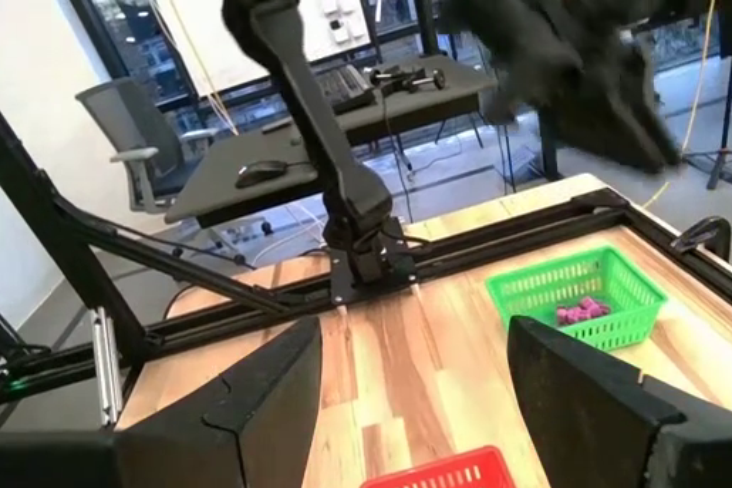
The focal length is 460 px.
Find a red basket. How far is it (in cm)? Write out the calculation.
Pixel: (465, 483)
Opposite edges: (377, 479), (510, 479)
Apparent size = 510 - 377 = 133 px
Actual size ≈ 10.0 cm
Depth = focal length * actual size / apparent size = 460 * 10.0 / 133 = 34.6 cm
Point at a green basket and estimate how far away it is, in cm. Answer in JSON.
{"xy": [599, 275], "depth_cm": 54.1}
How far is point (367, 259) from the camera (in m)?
0.645
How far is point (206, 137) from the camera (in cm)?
304.8
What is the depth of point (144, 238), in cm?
62.7
